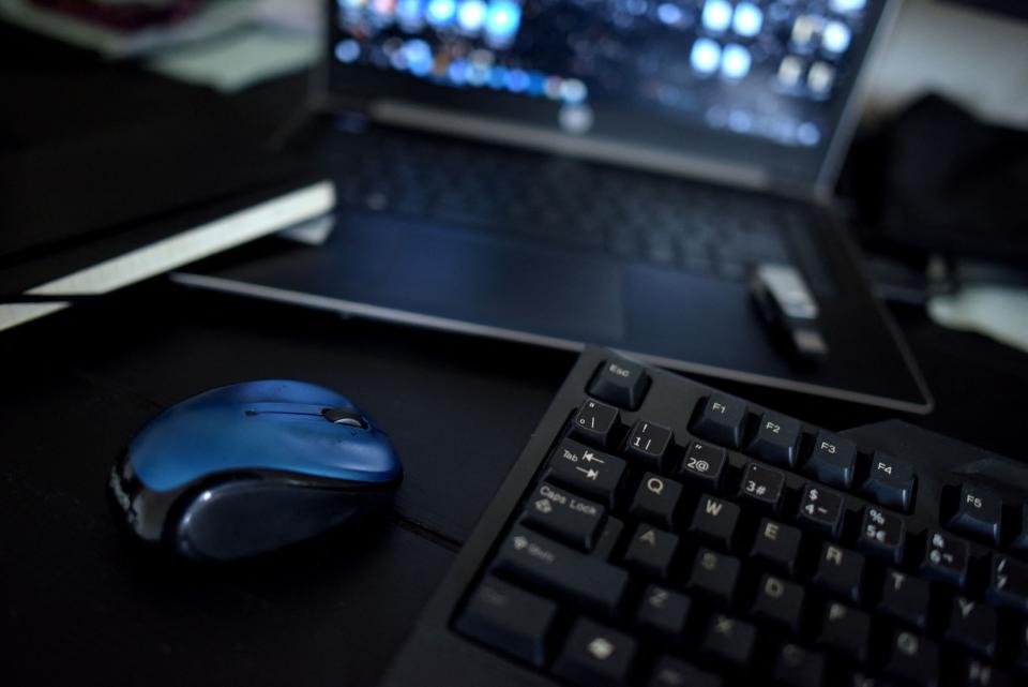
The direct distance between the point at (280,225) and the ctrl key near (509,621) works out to 231 mm.
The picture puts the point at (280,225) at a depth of 482 mm.
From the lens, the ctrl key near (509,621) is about 318 mm away.
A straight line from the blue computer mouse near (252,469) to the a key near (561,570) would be 97 mm long.
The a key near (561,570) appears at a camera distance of 328 mm.
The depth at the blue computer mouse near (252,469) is 337 mm.
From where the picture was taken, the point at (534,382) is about 454 mm away.
